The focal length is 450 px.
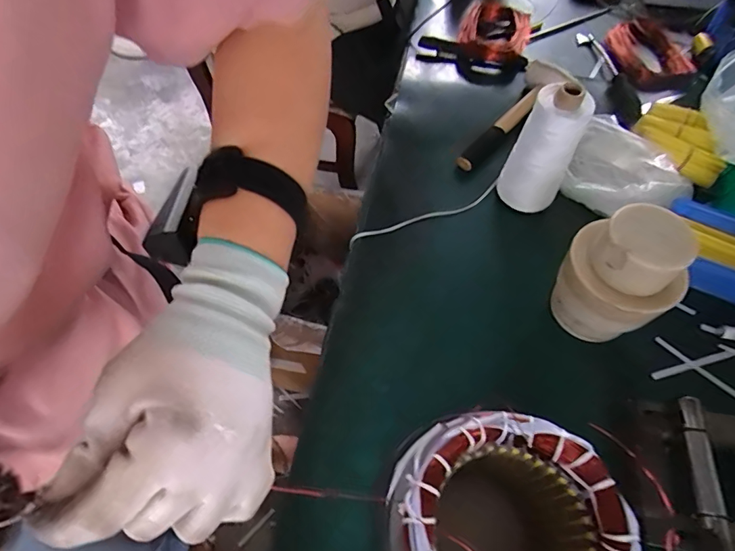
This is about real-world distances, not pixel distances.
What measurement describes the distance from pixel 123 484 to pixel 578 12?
106.5cm

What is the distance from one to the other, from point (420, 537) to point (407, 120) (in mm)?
619

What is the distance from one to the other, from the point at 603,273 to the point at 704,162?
0.297 metres

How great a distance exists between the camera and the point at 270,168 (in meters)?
0.276

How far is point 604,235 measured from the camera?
430 mm

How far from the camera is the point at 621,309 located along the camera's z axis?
0.432 meters

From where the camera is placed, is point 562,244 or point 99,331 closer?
point 99,331

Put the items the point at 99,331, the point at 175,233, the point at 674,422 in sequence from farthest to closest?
the point at 674,422 → the point at 99,331 → the point at 175,233

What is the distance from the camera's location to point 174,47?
0.257 m

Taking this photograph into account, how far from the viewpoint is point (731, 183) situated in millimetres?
575

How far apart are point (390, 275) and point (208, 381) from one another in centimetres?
40.0

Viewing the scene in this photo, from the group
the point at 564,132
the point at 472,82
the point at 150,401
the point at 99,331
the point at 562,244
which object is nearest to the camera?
the point at 150,401

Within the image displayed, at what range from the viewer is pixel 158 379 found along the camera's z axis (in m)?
0.204

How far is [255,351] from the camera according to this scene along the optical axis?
247 mm

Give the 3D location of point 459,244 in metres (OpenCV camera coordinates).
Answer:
(0.126, -0.042, 0.612)

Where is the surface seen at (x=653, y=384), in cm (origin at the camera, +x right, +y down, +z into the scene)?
(31.7, 12.1, 49.5)

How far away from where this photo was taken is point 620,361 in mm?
509

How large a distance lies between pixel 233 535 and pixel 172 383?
1.050 metres

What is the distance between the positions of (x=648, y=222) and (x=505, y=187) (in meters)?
0.223

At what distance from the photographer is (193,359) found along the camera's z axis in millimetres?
214

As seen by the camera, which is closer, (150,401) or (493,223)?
(150,401)

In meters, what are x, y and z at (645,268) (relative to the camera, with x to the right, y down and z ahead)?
(0.250, -0.006, 0.404)

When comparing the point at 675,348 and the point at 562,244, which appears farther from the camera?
the point at 562,244
